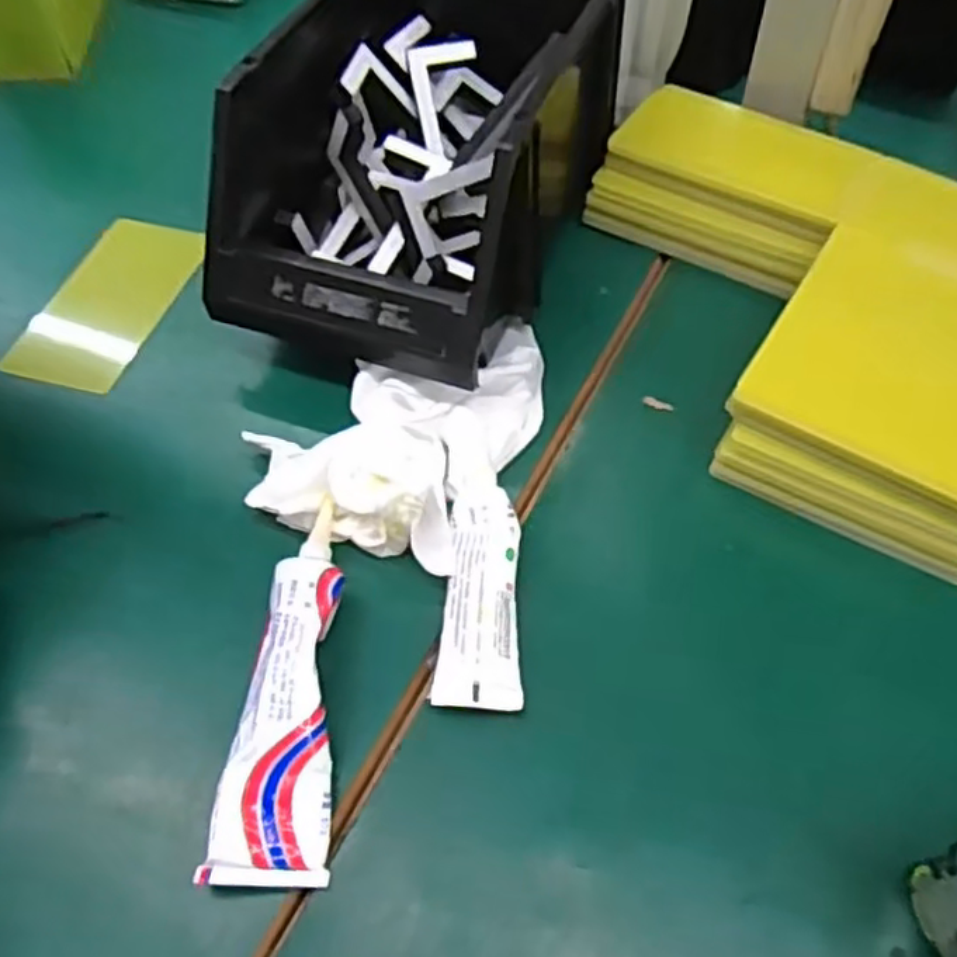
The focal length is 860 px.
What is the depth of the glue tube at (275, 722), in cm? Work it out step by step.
Edges: (326, 501), (297, 890)
True size ≈ 16.7 cm
Apparent size = √((326 − 297)² + (890 − 501)²) = 390 px
Distance from the camera = focal length × true size / apparent size = 860 × 16.7 / 390 = 36.8 cm
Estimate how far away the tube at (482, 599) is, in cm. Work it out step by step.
Edges: (475, 489), (475, 712)
True size ≈ 10.3 cm
Apparent size = 712 − 489 = 223 px
Distance from the camera = focal length × true size / apparent size = 860 × 10.3 / 223 = 39.7 cm
